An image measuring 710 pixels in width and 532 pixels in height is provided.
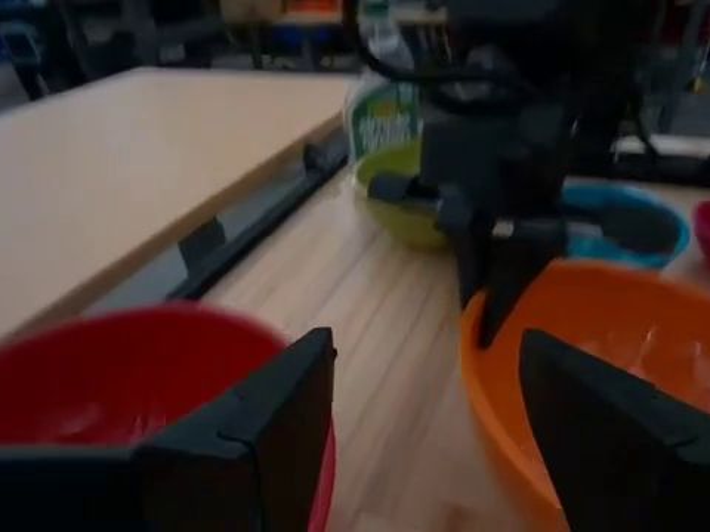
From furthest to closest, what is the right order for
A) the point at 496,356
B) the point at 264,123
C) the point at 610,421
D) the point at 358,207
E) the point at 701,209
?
the point at 264,123 → the point at 358,207 → the point at 701,209 → the point at 496,356 → the point at 610,421

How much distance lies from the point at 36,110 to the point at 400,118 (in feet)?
2.88

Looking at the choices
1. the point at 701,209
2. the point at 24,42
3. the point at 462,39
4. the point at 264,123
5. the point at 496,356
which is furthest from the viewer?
the point at 24,42

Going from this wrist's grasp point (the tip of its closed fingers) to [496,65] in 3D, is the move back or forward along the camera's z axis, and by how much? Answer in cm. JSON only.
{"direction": "forward", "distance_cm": 12.4}

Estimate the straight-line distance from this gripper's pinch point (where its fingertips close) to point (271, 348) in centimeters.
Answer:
21.0

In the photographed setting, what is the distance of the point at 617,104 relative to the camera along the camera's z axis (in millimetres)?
576

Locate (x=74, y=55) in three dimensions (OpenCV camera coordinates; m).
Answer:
(-1.953, -1.475, 3.510)

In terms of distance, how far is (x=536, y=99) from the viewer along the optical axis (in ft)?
0.80

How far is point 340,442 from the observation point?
13.82 inches

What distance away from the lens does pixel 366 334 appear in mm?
442

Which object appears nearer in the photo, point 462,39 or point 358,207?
point 462,39

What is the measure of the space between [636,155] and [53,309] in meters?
0.73

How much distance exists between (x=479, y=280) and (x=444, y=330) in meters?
0.15

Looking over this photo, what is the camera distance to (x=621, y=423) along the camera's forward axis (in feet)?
0.22

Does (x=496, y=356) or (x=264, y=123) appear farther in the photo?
(x=264, y=123)

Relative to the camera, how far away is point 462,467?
12.62 inches

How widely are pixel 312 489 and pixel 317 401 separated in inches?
0.64

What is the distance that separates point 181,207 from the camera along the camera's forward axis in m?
0.61

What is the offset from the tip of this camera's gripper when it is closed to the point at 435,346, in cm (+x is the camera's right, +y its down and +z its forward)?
(5.2, 5.1, 31.0)

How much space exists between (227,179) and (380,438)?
44.3 centimetres

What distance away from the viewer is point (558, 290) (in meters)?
0.32

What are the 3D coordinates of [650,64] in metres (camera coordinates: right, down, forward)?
(1.937, -1.328, 2.986)

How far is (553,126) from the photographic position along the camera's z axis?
0.24 m

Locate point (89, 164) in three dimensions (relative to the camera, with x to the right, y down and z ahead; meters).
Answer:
(-0.405, -0.155, 0.766)

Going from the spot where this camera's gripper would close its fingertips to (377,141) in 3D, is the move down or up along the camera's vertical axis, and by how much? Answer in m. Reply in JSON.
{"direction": "up", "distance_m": 0.190}

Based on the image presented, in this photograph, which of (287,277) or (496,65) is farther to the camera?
(287,277)

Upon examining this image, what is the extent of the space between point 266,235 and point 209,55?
3.49 m
